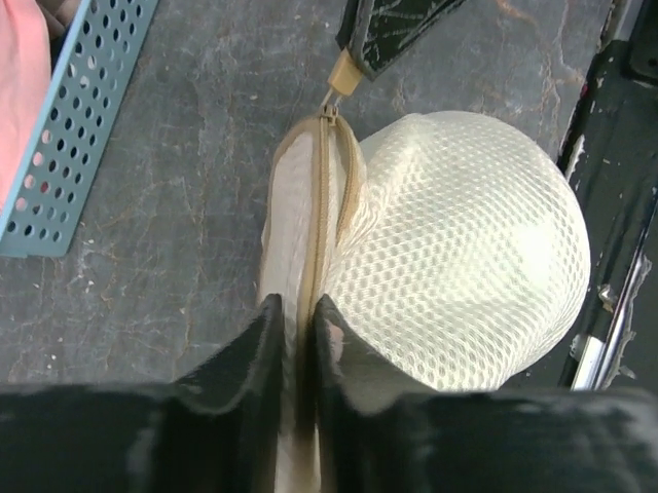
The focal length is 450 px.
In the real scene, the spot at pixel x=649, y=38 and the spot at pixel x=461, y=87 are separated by 13 centimetres, point to point.
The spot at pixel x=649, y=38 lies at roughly 33 centimetres from the camera.
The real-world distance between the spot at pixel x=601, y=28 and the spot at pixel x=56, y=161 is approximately 40 centimetres.
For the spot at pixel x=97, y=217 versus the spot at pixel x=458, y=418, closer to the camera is the spot at pixel x=458, y=418.
